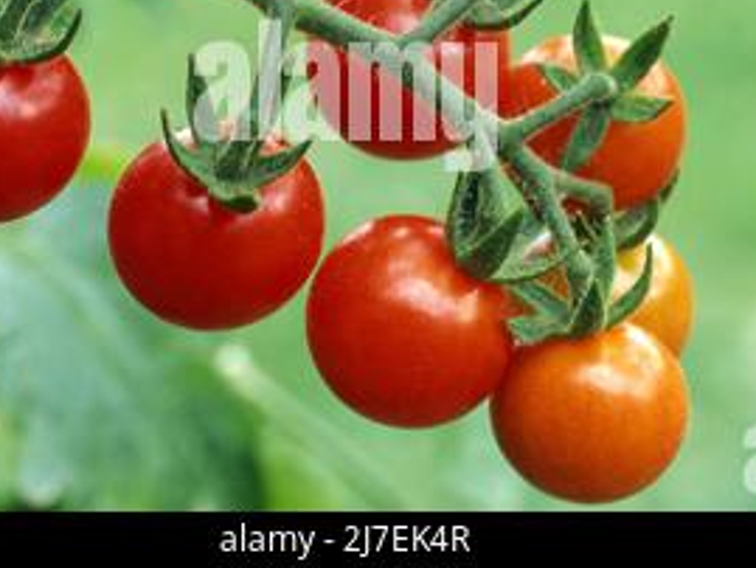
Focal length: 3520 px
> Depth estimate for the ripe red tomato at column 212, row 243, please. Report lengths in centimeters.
45 centimeters.
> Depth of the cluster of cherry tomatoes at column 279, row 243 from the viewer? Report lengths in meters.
0.45 meters.
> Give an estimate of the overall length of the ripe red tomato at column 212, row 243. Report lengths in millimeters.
27 millimeters.
